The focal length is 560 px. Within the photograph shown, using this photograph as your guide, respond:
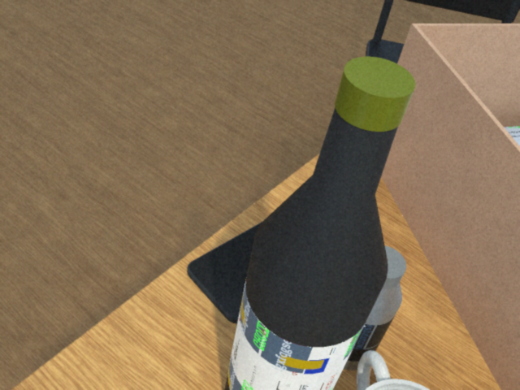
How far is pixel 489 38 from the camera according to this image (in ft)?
1.95

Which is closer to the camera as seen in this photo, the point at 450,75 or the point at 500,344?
the point at 500,344

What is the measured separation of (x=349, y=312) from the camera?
11.31 inches

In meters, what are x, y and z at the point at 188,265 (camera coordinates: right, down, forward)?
(-0.066, 0.065, 0.513)

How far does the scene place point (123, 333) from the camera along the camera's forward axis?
46.3cm

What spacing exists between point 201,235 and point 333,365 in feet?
4.83

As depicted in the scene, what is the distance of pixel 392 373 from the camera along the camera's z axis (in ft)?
1.54

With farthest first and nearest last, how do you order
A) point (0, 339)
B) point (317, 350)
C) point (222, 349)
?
point (0, 339), point (222, 349), point (317, 350)

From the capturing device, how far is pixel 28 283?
1574 millimetres

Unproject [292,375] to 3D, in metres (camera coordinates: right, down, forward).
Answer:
(0.020, 0.108, 0.331)

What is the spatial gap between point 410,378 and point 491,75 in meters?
0.36

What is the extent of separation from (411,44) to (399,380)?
34.0 centimetres

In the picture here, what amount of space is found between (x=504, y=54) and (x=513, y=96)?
0.234 feet

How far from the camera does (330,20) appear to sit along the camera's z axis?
116.31 inches

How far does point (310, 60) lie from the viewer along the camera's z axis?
8.660 ft

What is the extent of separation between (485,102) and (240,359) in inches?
18.42

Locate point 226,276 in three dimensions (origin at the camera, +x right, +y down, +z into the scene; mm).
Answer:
(-31, 75, 509)

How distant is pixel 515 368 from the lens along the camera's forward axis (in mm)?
454

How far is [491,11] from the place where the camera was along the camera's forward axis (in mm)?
1769

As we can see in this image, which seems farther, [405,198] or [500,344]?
[405,198]

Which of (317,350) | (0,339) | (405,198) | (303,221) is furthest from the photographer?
(0,339)

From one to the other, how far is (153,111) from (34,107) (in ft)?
1.47

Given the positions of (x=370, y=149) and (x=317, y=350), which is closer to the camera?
(x=370, y=149)
